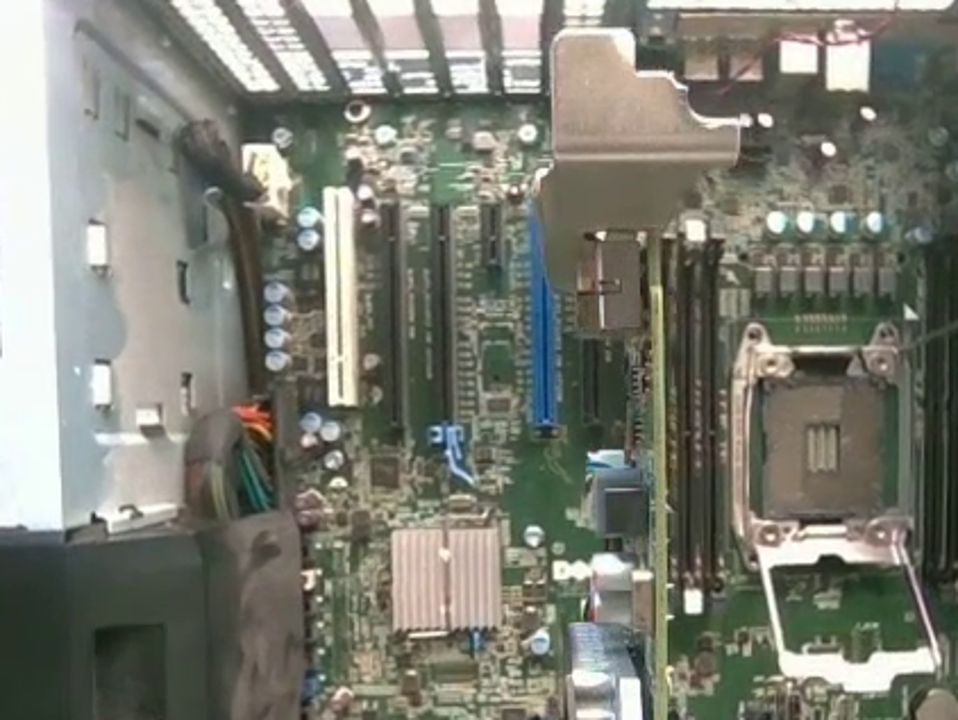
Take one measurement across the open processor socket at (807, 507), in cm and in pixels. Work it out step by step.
True size ≈ 7.9 cm
Opposite edges: (731, 514), (914, 499)
Size in the image = √((914 - 731)² + (514 - 499)²) = 184 px
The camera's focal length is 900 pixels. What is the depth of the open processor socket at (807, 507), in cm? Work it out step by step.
Depth = focal length × true size / size in the image = 900 × 7.9 / 184 = 38.6 cm
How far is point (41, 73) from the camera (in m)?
0.221
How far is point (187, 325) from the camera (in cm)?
31.0
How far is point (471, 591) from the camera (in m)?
0.371
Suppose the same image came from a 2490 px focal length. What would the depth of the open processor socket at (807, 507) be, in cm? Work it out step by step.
Depth = focal length × true size / size in the image = 2490 × 7.9 / 184 = 106.9 cm
